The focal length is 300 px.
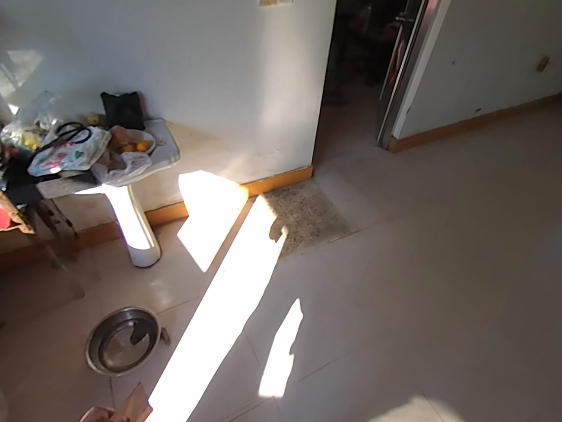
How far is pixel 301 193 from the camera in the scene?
2417mm

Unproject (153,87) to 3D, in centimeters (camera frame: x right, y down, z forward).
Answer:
(-61.9, -59.9, 149.3)

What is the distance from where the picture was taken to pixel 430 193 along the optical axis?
2.513 m

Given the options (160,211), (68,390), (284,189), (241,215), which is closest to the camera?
(68,390)

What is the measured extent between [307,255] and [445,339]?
86.1 centimetres

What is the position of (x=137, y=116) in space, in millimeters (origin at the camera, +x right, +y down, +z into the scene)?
(-703, -464, 1500)

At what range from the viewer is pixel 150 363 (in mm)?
1388

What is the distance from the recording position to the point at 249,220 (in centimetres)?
218.2

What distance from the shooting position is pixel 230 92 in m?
1.795

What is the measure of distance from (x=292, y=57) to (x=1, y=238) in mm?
1779

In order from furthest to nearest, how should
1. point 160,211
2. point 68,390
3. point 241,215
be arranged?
point 241,215, point 160,211, point 68,390

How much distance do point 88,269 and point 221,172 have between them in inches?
39.14

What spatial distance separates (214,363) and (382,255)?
1056 millimetres

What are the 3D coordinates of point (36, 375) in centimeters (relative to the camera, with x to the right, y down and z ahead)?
(-115.3, 77.9, 143.1)

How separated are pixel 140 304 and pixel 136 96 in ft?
3.622

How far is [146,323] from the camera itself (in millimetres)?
1573

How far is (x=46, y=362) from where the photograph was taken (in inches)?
58.51

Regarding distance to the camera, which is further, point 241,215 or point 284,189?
point 284,189

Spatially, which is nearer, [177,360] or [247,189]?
[177,360]

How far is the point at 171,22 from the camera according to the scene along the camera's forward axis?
4.695 ft

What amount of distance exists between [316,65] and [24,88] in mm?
1454

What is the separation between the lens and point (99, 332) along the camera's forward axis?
57.40 inches

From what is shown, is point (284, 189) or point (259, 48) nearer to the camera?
point (259, 48)
